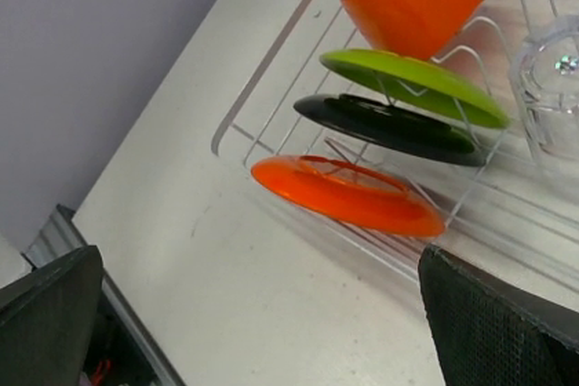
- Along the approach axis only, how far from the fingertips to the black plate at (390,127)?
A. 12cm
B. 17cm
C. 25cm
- B
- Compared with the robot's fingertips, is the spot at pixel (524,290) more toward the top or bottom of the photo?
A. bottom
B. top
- A
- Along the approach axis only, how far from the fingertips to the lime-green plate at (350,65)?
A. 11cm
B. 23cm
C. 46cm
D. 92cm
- B
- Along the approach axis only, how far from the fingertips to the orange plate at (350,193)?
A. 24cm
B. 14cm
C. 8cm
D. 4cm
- B
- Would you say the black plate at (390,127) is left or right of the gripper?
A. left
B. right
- B
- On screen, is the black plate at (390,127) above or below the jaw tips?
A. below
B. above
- B
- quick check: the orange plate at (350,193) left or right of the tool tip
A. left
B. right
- B
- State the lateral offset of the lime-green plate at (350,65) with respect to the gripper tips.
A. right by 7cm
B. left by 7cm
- A
